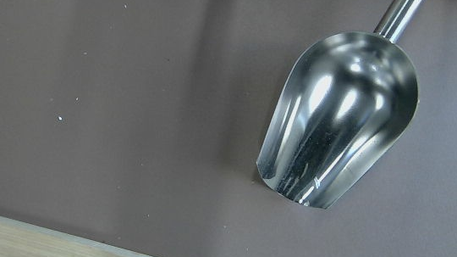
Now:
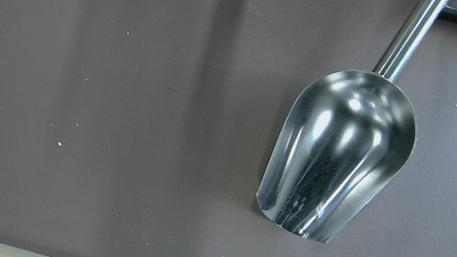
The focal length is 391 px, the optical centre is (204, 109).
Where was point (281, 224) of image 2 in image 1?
[282, 193]
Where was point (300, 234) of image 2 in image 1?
[301, 202]
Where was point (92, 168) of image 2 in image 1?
[93, 141]
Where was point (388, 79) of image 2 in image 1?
[389, 39]
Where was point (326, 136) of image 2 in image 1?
[326, 102]
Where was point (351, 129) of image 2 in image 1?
[352, 94]
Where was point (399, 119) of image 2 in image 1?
[401, 80]
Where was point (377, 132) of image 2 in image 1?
[378, 96]
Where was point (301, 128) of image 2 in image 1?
[301, 94]
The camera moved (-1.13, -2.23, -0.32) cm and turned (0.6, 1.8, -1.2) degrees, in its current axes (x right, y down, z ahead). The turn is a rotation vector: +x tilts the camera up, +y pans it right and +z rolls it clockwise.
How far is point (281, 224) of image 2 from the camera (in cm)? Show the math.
Match in image 1: (282, 193)
Lens distortion: small
Corrected for the turn = (282, 193) rotated by (-0.6, -1.8, 1.2) degrees = (268, 198)
Shift in y = 198 − 224 = -26 px
Pixels from centre = 198 − 109 = 89 px
Depth = (focal length × move down − pixels from centre × move ahead) ÷ shift = (391 × (-2.23) − 89 × (-0.32)) ÷ (-26) = (-871.93 − (-28.48)) ÷ (-26) = -843.45 ÷ (-26) = 32.4 cm
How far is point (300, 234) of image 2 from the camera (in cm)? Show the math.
Match in image 1: (301, 202)
Lens distortion: small
Corrected for the turn = (301, 202) rotated by (-0.6, -1.8, 1.2) degrees = (286, 208)
Shift in y = 208 − 234 = -26 px
Pixels from centre = 208 − 109 = 99 px
Depth = (focal length × move down − pixels from centre × move ahead) ÷ shift = (391 × (-2.23) − 99 × (-0.32)) ÷ (-26) = (-871.93 − (-31.68)) ÷ (-26) = -840.25 ÷ (-26) = 32.3 cm
